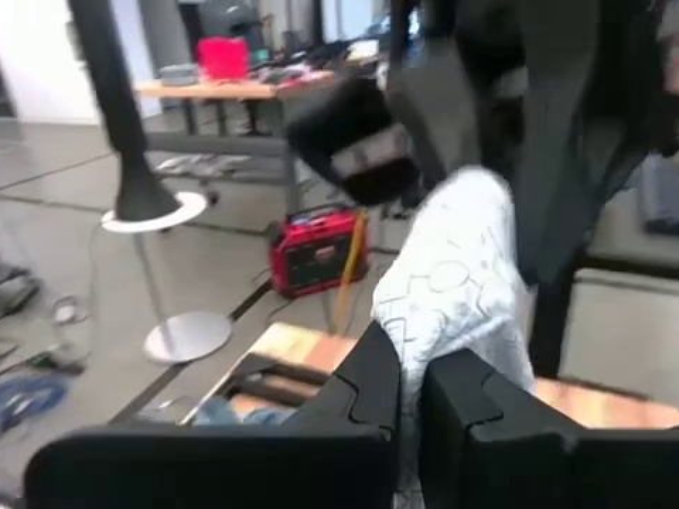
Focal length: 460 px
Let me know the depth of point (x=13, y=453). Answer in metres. 1.69 m
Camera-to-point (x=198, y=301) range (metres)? 2.53 m
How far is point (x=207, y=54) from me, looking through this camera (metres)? 2.79 m
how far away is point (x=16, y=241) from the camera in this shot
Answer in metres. 3.41 m
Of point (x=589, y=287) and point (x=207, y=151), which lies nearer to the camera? point (x=589, y=287)
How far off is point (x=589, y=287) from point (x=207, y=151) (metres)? 2.40 m
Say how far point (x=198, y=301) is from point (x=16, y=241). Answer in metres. 1.84 m
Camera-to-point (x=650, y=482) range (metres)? 0.03 m
